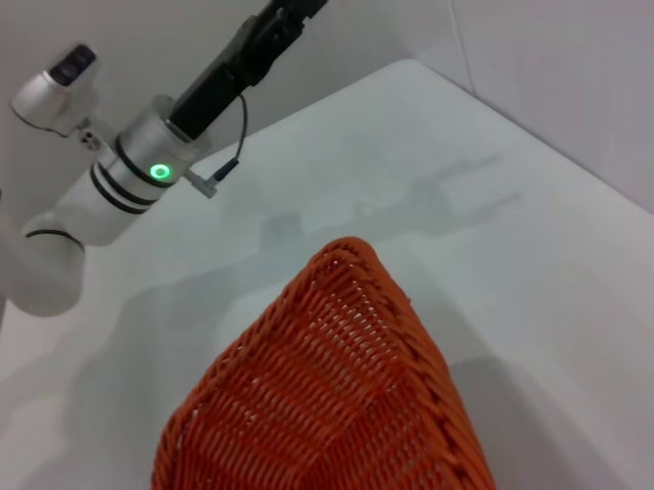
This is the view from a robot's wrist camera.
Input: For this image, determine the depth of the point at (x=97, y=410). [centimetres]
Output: 58.1 cm
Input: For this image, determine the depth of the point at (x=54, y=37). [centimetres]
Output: 80.5 cm
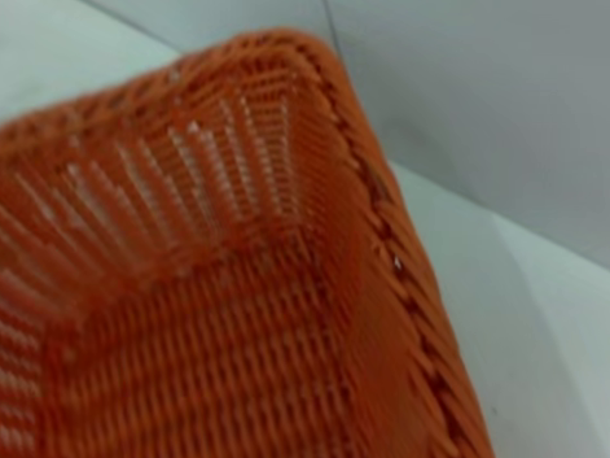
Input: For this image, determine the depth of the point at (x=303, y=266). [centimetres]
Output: 36.9 cm
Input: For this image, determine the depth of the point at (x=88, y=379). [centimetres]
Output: 36.2 cm
